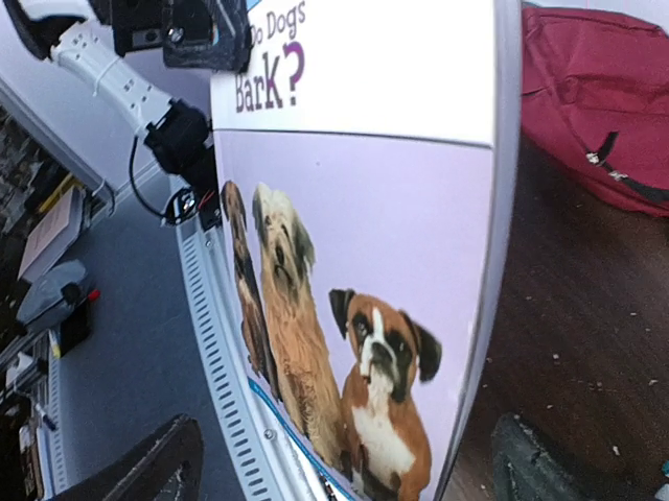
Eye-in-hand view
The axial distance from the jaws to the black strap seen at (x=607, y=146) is 19.6 cm.
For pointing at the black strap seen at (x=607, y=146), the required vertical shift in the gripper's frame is up.
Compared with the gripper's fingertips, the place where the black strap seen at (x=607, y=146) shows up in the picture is higher.
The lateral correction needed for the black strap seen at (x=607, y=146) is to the right.
